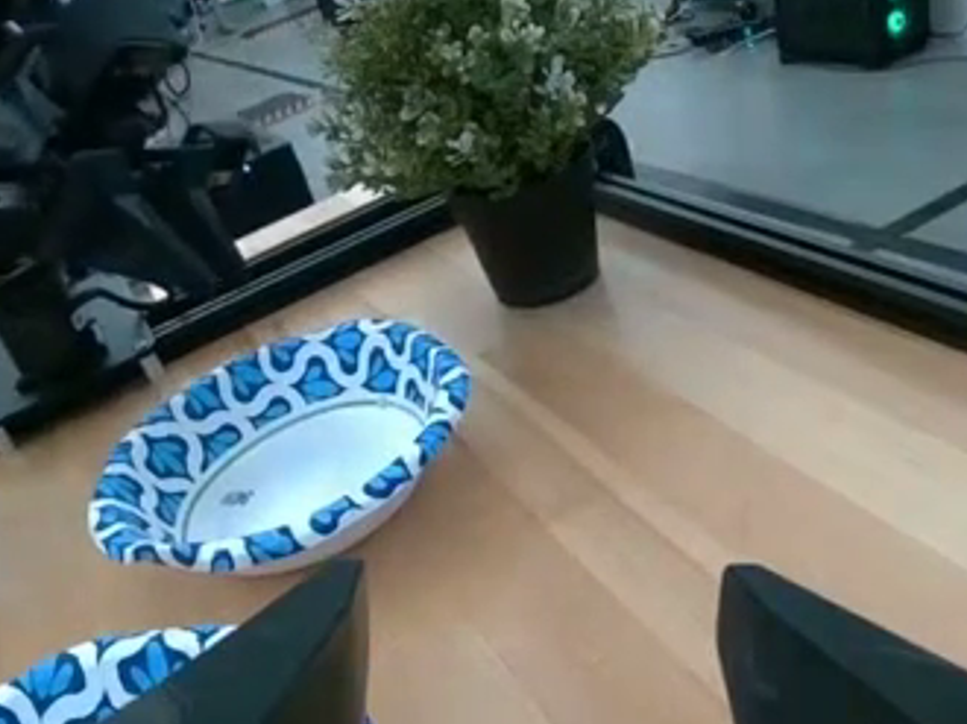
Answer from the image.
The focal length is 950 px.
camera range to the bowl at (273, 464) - 19.7 inches.
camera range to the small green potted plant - 17.5 inches.
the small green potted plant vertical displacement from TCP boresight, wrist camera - 3.2 inches up.
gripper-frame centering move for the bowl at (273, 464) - 4.5 inches left, 4.9 inches down.
